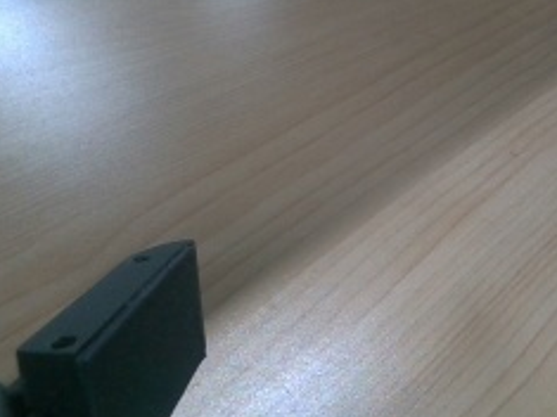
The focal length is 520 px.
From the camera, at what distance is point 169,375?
0.087 metres

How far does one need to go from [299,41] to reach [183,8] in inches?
2.40

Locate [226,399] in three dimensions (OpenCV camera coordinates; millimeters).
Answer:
(-13, 49, 134)

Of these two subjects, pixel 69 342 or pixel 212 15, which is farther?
pixel 212 15

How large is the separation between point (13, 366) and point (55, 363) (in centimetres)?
9.2

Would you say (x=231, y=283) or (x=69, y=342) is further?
(x=231, y=283)

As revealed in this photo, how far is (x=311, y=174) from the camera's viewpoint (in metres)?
0.187

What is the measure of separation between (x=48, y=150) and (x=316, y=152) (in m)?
0.094

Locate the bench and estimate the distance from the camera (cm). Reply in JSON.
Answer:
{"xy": [363, 188], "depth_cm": 18.1}

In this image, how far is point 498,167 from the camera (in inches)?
7.35

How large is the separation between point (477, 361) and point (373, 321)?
0.032 meters

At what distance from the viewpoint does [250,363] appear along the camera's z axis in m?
0.140

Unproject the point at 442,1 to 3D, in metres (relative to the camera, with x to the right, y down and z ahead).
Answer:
(0.088, -0.112, 0.271)

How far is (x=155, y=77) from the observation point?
8.94 inches

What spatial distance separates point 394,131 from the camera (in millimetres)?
202

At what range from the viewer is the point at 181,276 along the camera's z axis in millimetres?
91

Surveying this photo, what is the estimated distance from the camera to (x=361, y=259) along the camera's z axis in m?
0.161

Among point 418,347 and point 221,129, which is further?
point 221,129
